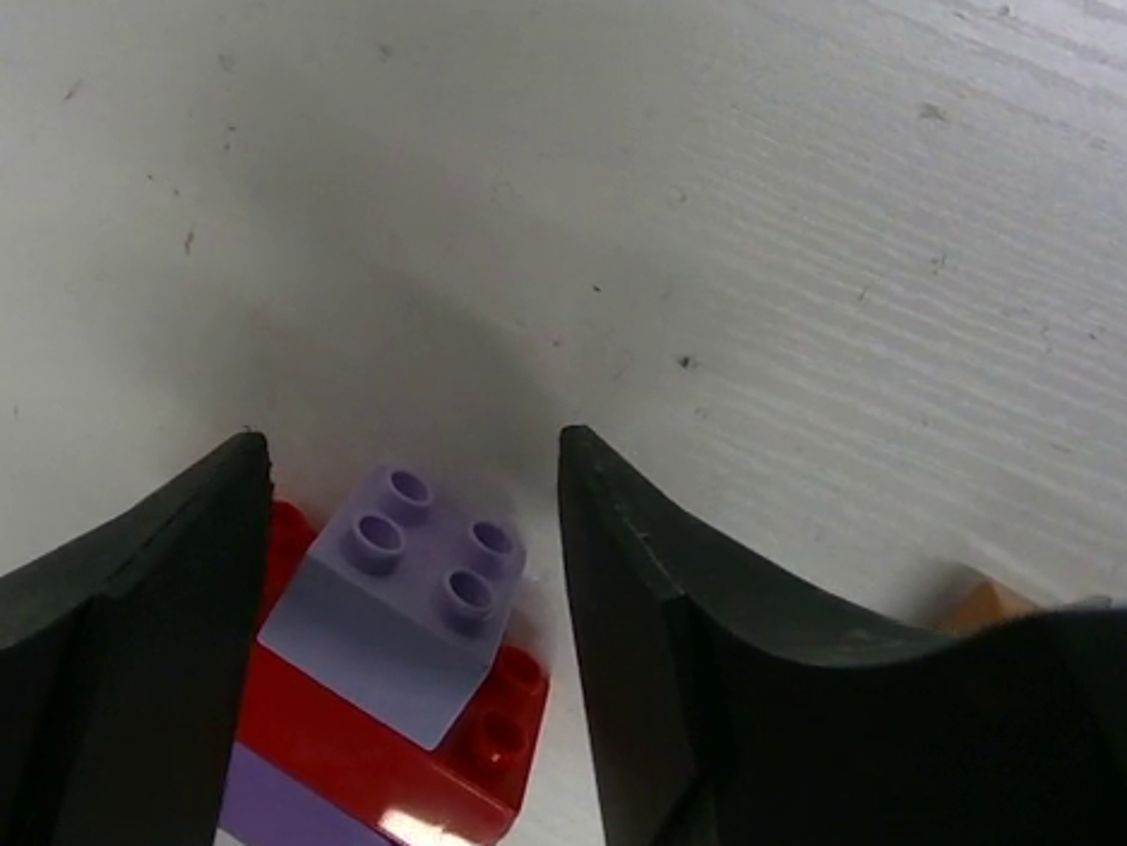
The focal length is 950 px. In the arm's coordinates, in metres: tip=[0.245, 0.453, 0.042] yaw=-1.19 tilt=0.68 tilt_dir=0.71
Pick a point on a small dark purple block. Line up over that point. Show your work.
Small dark purple block: at (390, 614)
Spot straight below the gripper: (434, 424)
Error right in the image ~ 0.001 m
Error up in the image ~ -0.020 m
Image right, in the arm's axes = (cos(yaw), sin(yaw)) = (cos(-1.19), sin(-1.19)) = (0.372, -0.928)
Image up, in the arm's axes = (-sin(yaw), cos(yaw)) = (0.928, 0.372)
Move = error right * image right + error up * image up = 0.001 * (0.372, -0.928) + (-0.020) * (0.928, 0.372) = (-0.018, -0.008) m
Target = tip + move = (0.245, 0.453) + (-0.018, -0.008) = (0.227, 0.445) m
Length of the move = sqrt((-0.018)**2 + (-0.008)**2) = 0.01970 m
Already lined up (within 0.02 m)? 0.01970 < 0.02, so yes
